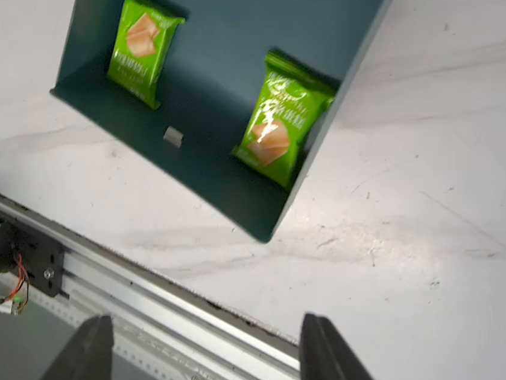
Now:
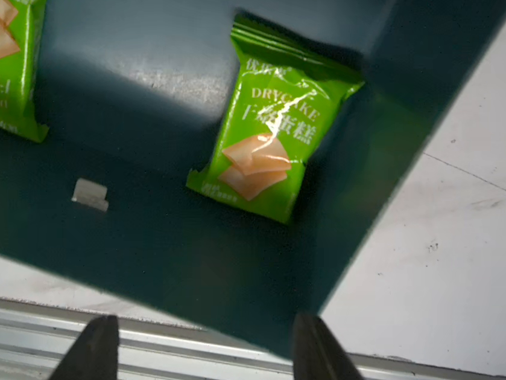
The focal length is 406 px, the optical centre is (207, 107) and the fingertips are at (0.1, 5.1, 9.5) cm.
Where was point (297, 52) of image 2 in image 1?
[301, 73]
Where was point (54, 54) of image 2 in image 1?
[173, 61]
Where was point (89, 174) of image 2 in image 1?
[175, 126]
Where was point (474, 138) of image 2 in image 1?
[470, 189]
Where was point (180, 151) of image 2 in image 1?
[230, 130]
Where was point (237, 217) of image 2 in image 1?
[258, 179]
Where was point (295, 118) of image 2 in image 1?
[294, 112]
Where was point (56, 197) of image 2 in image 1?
[156, 136]
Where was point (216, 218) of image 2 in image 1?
[244, 175]
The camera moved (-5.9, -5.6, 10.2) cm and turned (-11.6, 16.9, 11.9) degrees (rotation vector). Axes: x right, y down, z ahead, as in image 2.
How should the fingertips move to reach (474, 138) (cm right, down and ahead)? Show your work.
Match in image 1: (470, 189)
Lens distortion: small
Without the rotation = (470, 189) rotated by (11.6, -16.9, -11.9) degrees = (324, 64)
Shift in x = 324 - 474 = -150 px
Pixels from centre = 324 - 207 = 117 px
Depth = (focal length × move right - pixels from centre × move ahead) / shift = (406 × (-5.9) - 117 × 10.2) / (-150) = (-2395.4 - 1193.4) / (-150) = -3588.8 / (-150) = 23.9 cm
Right of the camera = (x - centre x) × depth / focal length = (474 - 207) × 23.9 / 406 = 15.7 cm
Down from the camera = (y - centre y) × depth / focal length = (138 - 107) × 23.9 / 406 = 1.8 cm
Offset = (right, down, depth) - fingertips = (15.7, 1.8, 23.9) - (0.1, 5.1, 9.5) = (15.6, -3.3, 14.4) cm
Is that point where the fingertips would close? no
